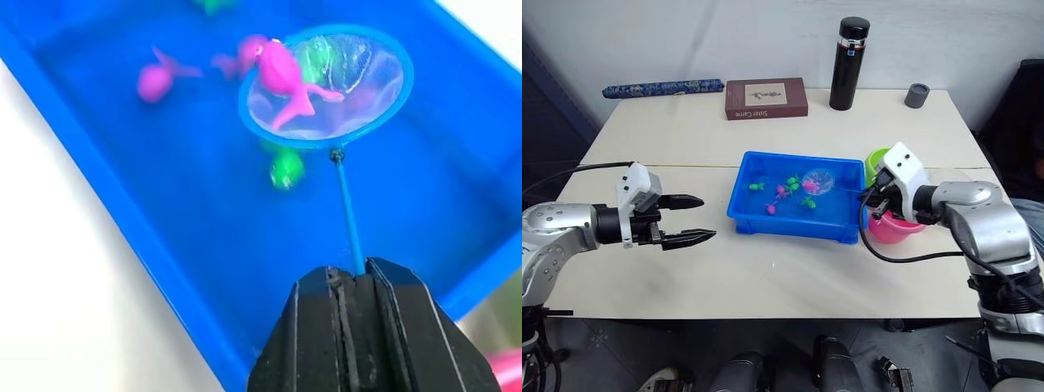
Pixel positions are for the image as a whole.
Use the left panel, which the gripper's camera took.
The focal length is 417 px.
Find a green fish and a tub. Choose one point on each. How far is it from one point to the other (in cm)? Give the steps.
Green fish: pixel (288, 167), depth ~ 22.6 cm
Tub: pixel (520, 184), depth ~ 22.9 cm
Gap across the image ~ 12.8 cm
Depth gap = 22.9 - 22.6 = 0.3 cm
Distance = sqrt(gap across the image**2 + depth gap**2) = sqrt(12.8**2 + 0.3**2) = 12.8 cm
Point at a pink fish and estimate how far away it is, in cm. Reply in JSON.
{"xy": [284, 74], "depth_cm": 17.9}
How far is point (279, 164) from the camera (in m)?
0.227
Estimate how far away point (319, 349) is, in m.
0.063
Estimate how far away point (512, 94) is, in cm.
20.9
